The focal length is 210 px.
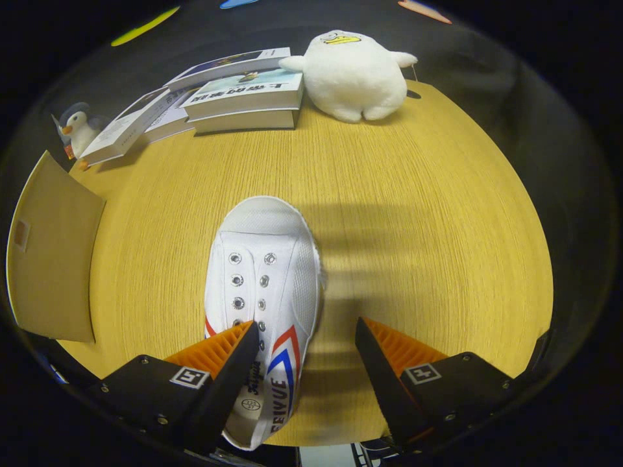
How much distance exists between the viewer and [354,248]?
0.641 feet

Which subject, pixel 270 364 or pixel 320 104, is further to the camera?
pixel 320 104

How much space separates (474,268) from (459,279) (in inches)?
1.13

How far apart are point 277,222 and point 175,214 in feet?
0.500

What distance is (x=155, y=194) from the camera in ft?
0.767

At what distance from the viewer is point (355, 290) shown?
0.595ft

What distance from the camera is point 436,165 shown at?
23.2cm

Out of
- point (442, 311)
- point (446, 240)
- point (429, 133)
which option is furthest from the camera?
point (429, 133)

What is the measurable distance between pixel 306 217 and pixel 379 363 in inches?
6.26

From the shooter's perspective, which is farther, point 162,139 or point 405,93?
point 162,139

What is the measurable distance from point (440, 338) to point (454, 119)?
0.422 meters

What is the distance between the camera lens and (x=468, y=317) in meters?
0.163

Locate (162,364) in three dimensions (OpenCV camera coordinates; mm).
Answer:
(-69, 69, 61)

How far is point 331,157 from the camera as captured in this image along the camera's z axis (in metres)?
0.237

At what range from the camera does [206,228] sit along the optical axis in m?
0.209

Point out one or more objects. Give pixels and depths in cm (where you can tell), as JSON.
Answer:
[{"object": "cardboard box", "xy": [52, 256]}, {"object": "book", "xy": [245, 92], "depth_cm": 20.5}, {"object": "table", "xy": [433, 214], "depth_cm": 20.6}]

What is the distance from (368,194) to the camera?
0.216 metres

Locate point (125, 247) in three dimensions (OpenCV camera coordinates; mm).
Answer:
(-250, 18, 206)
